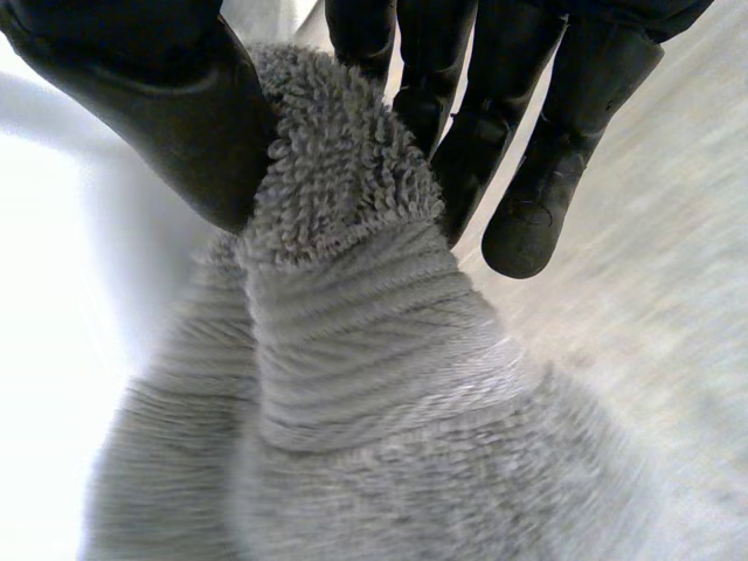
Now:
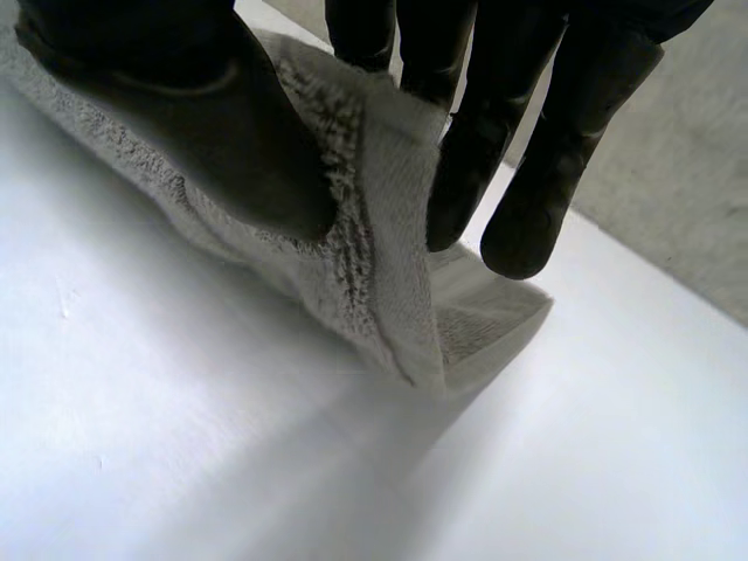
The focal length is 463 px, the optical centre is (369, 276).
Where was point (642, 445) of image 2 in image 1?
out of view
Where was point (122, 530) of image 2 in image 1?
out of view
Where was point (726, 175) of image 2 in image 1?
[728, 457]
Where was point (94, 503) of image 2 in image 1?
out of view
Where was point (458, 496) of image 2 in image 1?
out of view
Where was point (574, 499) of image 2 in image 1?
out of view
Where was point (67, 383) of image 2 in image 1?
out of view
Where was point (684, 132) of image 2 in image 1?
[693, 395]
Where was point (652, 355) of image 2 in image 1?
out of view
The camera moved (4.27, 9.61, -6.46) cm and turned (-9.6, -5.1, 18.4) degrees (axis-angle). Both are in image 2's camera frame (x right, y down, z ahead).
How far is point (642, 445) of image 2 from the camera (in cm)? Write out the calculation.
Same point in image 1: out of view, so can't triangulate
Depth ≈ 41.0 cm
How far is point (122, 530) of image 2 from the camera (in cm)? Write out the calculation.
Same point in image 1: out of view, so can't triangulate
Depth ≈ 27.4 cm
